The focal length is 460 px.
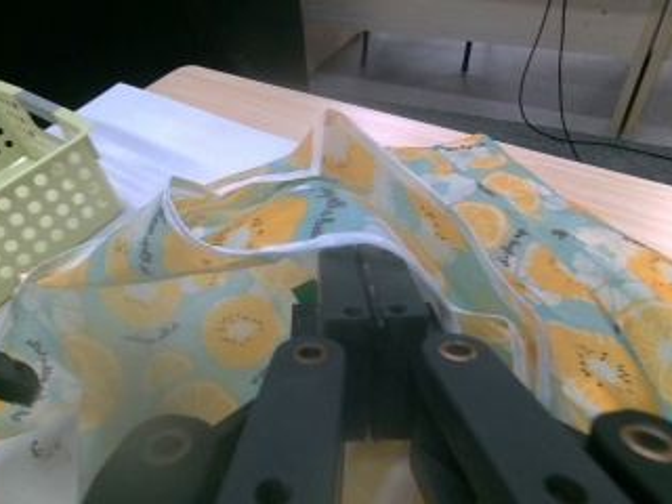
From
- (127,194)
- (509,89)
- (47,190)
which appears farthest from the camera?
(509,89)

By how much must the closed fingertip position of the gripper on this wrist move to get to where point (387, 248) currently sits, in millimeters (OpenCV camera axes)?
(10, -7, 5)

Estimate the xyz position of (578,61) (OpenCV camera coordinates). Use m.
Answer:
(0.867, -0.682, 1.667)

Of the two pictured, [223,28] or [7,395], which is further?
[223,28]

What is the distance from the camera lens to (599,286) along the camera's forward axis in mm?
273

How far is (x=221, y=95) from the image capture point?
21.80 inches

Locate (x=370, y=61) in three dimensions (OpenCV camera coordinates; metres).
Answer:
(0.146, -0.812, 1.953)

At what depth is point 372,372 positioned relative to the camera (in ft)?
0.270

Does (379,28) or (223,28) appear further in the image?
(379,28)

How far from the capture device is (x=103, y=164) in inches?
17.86

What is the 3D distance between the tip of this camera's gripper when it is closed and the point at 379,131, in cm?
36.8

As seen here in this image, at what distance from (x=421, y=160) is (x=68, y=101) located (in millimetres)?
824

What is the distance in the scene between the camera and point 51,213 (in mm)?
341

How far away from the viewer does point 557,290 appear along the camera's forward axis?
0.268 meters

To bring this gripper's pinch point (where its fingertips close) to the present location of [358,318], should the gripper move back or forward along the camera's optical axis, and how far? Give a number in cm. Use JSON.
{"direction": "back", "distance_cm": 3.2}

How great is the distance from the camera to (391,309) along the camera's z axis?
0.085m

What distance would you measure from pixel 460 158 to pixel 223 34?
95.1cm

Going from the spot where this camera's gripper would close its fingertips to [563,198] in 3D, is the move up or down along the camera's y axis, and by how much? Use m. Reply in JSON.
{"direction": "up", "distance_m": 0.045}

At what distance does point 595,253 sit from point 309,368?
0.914 feet

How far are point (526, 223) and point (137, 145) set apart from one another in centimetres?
38.2

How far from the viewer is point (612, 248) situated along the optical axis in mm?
293

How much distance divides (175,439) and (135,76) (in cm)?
108.8

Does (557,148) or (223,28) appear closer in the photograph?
(223,28)

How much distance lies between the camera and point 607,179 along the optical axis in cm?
36.9

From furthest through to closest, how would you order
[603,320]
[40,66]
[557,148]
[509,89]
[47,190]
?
[509,89] > [557,148] > [40,66] > [47,190] > [603,320]

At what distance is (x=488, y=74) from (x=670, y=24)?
2.178 feet

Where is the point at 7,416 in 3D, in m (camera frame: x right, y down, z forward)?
(-0.170, 0.085, 0.226)
